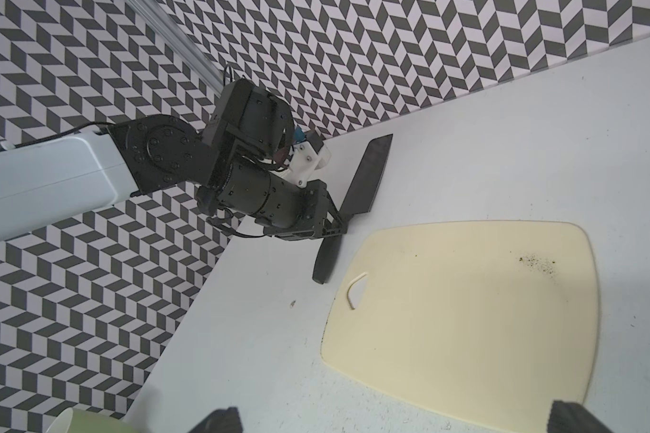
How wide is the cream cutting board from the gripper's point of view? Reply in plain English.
My estimate is 26.3 cm.

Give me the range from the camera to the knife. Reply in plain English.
Roughly 51.2 cm.

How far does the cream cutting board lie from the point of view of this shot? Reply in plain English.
Around 29.9 cm.

